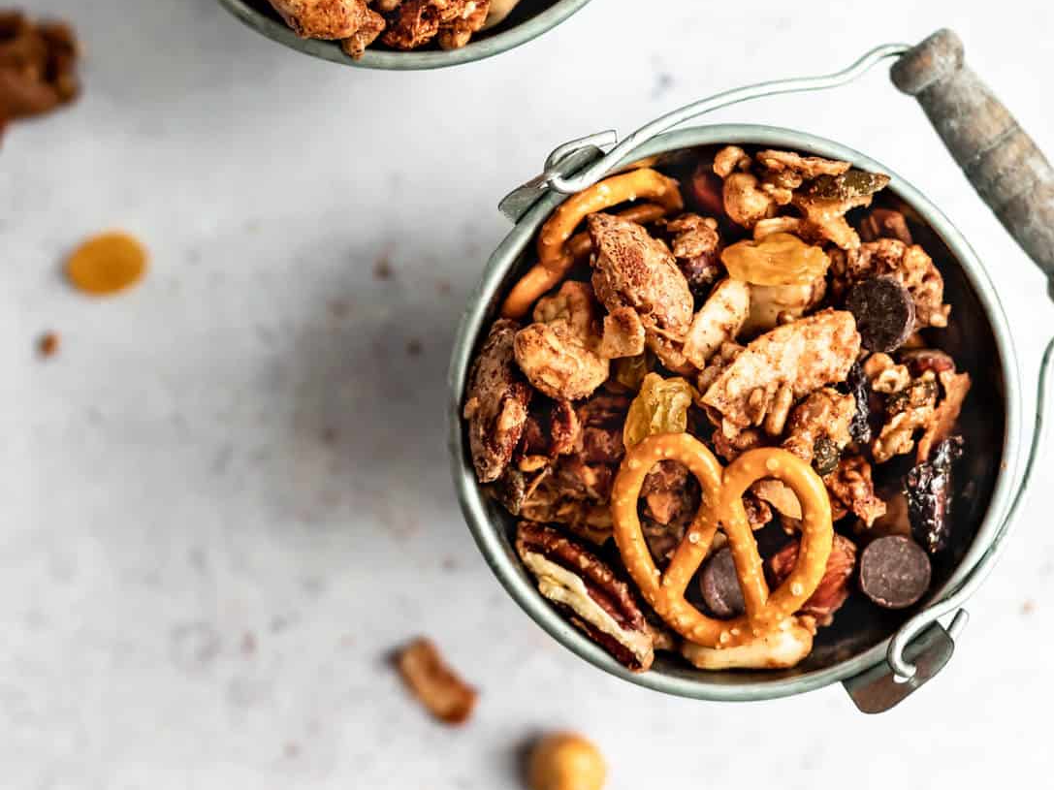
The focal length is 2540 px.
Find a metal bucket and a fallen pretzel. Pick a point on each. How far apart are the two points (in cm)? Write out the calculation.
Metal bucket: at (974, 320), depth ≈ 48.4 cm
Fallen pretzel: at (735, 530), depth ≈ 45.7 cm
Offset in the image plane ≈ 5.9 cm
Depth offset = 48.4 - 45.7 = 2.7 cm
Distance = sqrt(offset in the image plane^2 + depth offset^2) = sqrt(5.9^2 + 2.7^2) = 6.5 cm
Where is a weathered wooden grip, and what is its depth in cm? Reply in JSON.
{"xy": [1007, 171], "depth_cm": 47.8}
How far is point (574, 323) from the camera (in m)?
0.471
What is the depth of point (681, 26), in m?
0.562
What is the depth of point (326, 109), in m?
0.560
